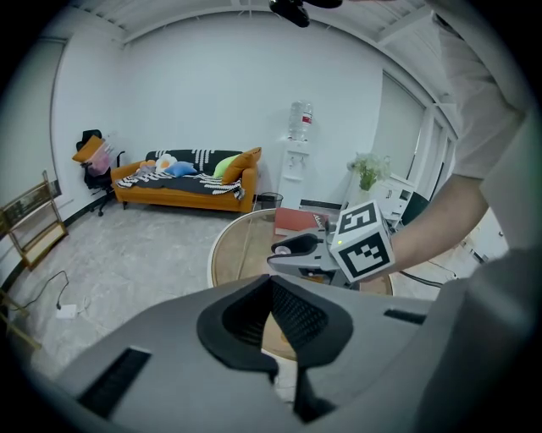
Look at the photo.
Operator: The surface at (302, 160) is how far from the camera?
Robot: 4.4 feet.
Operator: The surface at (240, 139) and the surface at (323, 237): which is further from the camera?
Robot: The surface at (240, 139).
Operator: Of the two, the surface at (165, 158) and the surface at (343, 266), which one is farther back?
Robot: The surface at (165, 158).
